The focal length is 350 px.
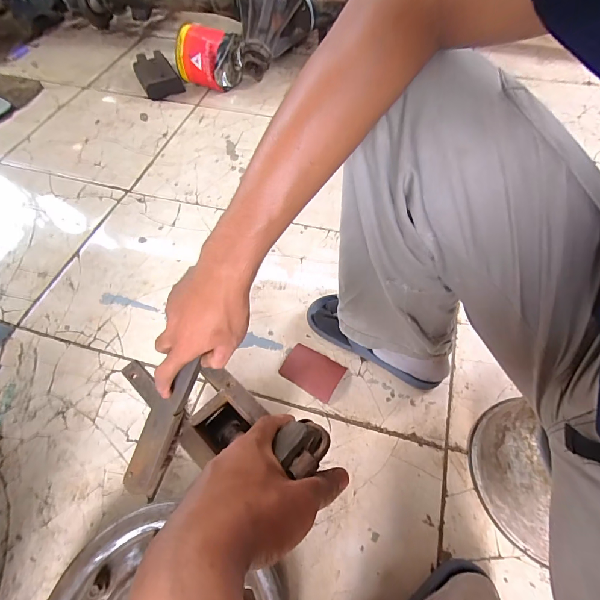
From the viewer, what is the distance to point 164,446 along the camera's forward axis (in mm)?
398

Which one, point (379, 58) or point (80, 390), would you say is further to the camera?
point (80, 390)

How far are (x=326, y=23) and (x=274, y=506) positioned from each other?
1.41m

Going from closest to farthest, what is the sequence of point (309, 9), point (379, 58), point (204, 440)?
point (379, 58) < point (204, 440) < point (309, 9)

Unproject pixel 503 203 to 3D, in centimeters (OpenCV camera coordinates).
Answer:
(16.0, -7.5, 27.7)

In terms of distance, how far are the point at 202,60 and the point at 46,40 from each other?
0.66 meters

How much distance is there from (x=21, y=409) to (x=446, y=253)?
699mm

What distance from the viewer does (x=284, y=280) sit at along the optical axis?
2.356 feet

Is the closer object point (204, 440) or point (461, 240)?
point (461, 240)

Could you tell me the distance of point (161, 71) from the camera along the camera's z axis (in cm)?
108.3

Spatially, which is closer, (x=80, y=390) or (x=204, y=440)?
(x=204, y=440)

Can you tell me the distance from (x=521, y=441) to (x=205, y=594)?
0.45 metres

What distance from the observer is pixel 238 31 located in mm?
1300

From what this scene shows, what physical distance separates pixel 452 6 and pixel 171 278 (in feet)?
2.15

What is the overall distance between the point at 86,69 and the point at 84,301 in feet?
3.14

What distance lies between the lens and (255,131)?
1.04 meters

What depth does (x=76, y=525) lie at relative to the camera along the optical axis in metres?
0.51

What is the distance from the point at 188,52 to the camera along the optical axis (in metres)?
1.03

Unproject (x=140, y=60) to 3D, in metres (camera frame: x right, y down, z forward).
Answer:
(-0.496, -0.746, 1.097)

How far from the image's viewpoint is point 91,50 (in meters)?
1.22

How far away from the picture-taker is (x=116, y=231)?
31.28 inches

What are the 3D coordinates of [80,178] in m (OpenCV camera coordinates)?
(-0.563, -0.313, 0.902)

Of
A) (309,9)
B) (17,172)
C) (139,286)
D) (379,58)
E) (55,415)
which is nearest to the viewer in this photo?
(379,58)
